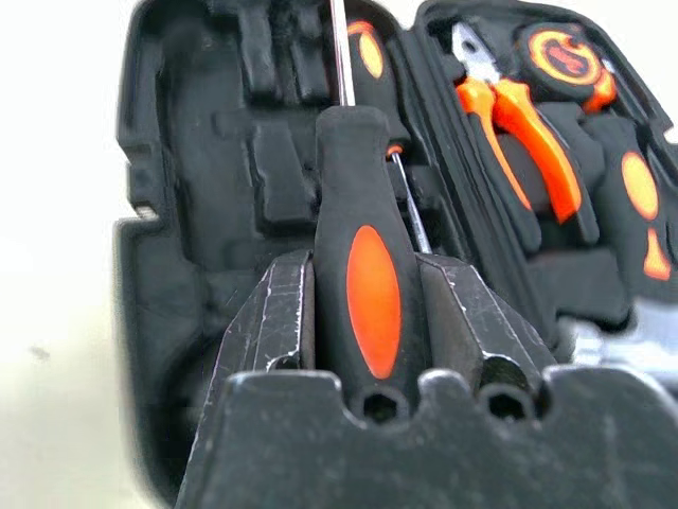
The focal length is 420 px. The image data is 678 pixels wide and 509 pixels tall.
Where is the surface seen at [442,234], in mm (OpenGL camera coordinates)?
(48, 8, -186)

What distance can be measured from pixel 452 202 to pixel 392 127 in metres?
0.046

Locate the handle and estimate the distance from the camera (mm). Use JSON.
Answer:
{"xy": [366, 265], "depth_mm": 87}

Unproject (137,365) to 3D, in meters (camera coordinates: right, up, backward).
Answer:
(-0.062, -0.036, -0.132)

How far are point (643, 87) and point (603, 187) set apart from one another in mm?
83

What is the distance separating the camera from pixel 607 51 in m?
0.258

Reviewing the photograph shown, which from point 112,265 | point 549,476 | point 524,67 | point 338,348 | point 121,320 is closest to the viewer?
point 549,476

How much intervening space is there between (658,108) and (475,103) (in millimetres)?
114

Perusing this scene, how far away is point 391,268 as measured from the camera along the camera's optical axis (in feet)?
0.287

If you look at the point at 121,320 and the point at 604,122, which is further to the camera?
the point at 604,122

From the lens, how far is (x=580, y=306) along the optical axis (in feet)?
0.571

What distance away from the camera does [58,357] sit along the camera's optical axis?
0.494 ft

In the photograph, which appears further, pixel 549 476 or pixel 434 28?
pixel 434 28

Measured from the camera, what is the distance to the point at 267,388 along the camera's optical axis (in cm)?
4.8

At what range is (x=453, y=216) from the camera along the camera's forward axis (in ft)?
0.609

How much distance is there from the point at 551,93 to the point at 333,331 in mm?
225

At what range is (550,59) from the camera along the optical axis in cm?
24.3

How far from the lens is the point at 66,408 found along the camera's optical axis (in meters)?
0.144
